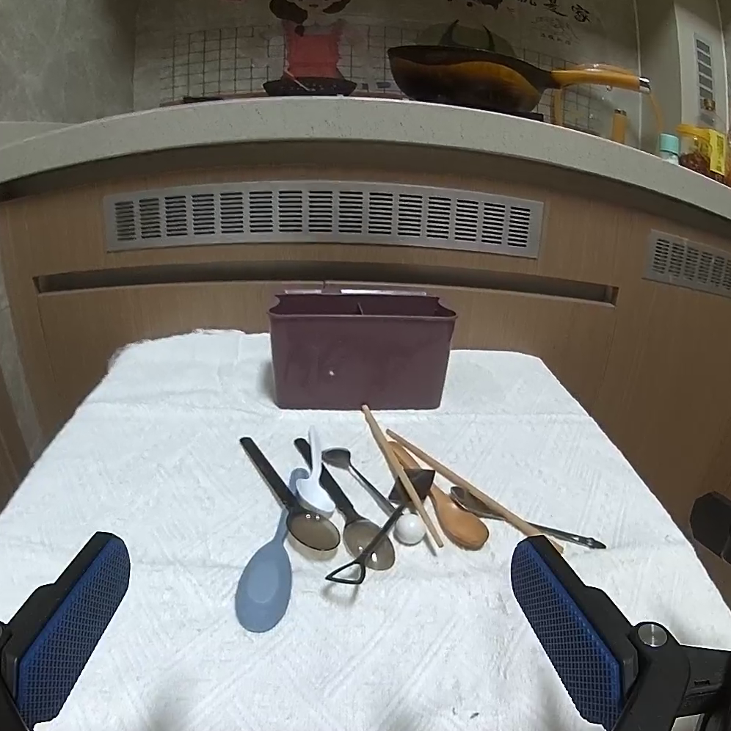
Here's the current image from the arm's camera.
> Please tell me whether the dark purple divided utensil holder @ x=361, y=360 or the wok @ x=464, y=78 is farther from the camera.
the wok
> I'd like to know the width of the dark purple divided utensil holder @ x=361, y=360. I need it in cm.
18.0 centimetres
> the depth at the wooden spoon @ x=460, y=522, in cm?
32.0 centimetres
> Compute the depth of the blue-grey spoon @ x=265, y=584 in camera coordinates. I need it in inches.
10.4 inches
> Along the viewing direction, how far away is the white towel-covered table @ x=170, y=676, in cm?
21.2 centimetres
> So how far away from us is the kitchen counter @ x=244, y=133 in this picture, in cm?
46.3 centimetres
